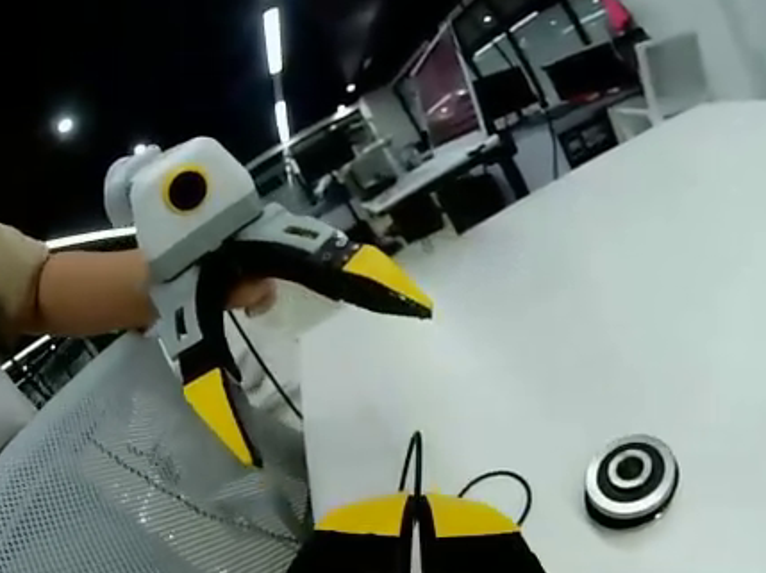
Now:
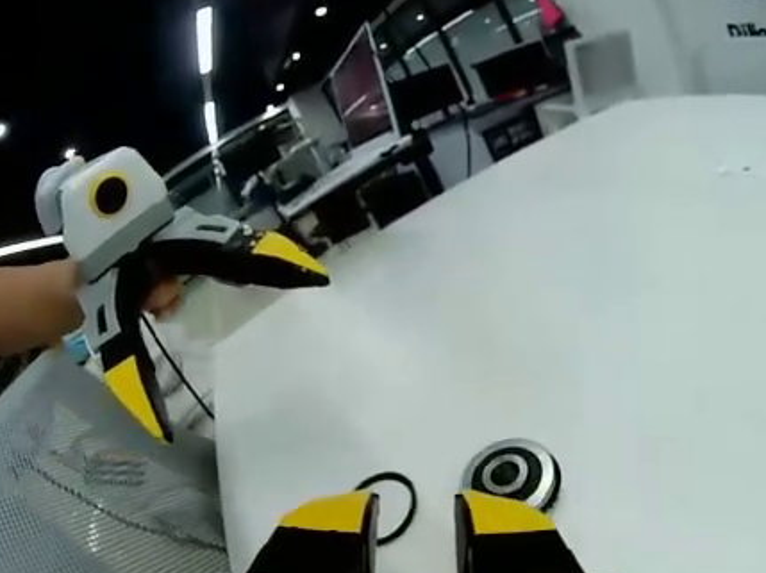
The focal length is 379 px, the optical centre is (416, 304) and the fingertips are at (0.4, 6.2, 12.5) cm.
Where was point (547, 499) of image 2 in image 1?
[663, 500]
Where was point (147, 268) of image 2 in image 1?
[231, 267]
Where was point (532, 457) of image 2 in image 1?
[656, 454]
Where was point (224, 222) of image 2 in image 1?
[316, 226]
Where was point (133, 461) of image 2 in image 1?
[212, 453]
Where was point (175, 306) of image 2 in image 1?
[265, 304]
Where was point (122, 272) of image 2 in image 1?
[203, 271]
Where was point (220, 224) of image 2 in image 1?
[311, 228]
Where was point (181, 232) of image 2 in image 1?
[267, 233]
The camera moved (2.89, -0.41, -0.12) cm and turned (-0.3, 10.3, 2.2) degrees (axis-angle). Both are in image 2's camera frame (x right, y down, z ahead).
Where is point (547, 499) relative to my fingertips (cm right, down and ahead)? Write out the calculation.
Same point in image 1: (663, 500)
Lens distortion: too large to triangulate
Depth by eye: about 13.1 cm
Right of the camera: about 5.2 cm
Down from the camera: about 7.8 cm
From the fingertips = (right, down, depth) - fingertips = (5.2, 7.8, 13.1) - (0.4, 6.2, 12.5) = (4.8, 1.6, 0.6) cm
Between the fingers? maybe
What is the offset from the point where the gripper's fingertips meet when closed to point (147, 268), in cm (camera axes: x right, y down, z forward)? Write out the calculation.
Same point in image 1: (231, 267)
Lens distortion: too large to triangulate
Depth by eye: about 20.8 cm
Right of the camera: about -18.2 cm
Down from the camera: about -2.4 cm
From the fingertips = (right, down, depth) - fingertips = (-18.2, -2.4, 20.8) - (0.4, 6.2, 12.5) = (-18.6, -8.6, 8.3) cm
Between the fingers? no
